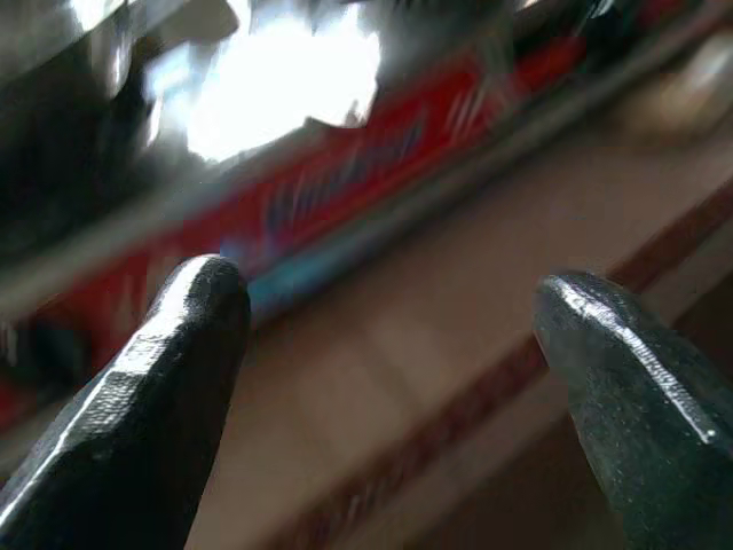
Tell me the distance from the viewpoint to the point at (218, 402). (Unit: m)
0.078 m

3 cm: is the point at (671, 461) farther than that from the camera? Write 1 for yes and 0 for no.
1

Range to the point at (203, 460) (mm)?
72 mm

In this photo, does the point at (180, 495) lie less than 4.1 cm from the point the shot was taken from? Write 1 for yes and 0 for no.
0

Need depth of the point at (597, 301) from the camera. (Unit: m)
0.081 m

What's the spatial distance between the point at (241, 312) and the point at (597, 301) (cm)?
6.6 cm

